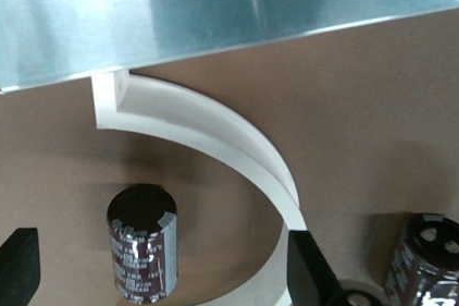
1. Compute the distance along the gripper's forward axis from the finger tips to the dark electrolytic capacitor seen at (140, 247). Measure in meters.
0.007 m along the approach axis.
